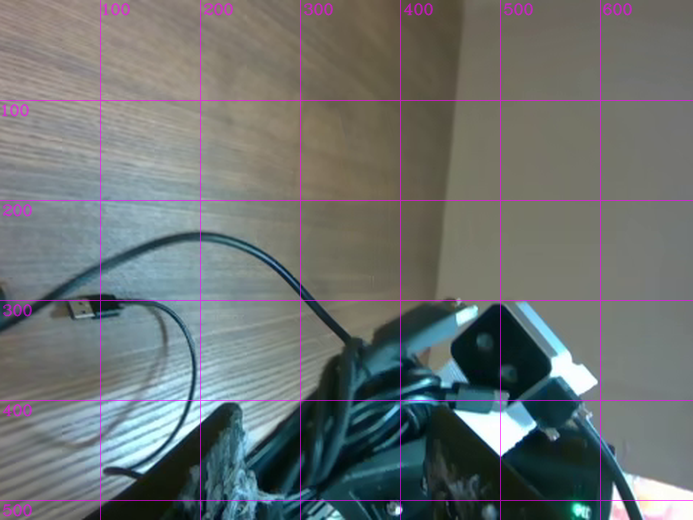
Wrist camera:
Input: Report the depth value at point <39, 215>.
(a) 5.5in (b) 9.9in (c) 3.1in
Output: b
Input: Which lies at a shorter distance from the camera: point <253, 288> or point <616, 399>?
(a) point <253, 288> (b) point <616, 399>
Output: a
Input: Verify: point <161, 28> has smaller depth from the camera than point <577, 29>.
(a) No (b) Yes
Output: b
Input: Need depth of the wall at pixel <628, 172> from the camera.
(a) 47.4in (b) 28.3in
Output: b
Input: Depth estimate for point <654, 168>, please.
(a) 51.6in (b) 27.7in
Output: b
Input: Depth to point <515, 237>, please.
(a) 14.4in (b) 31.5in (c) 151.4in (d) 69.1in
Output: b
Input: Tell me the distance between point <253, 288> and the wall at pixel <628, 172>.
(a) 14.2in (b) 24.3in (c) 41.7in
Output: b
